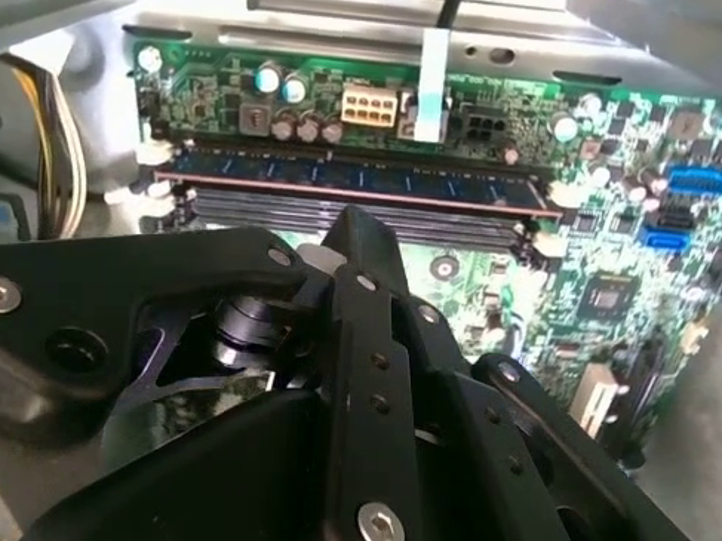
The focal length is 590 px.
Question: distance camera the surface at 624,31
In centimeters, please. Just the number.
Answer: 16

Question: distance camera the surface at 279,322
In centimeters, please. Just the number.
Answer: 11

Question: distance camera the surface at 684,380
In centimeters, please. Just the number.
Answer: 28

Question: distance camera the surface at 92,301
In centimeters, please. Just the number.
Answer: 8

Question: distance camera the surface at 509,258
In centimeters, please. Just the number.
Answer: 24

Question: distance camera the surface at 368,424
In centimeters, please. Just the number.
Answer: 8

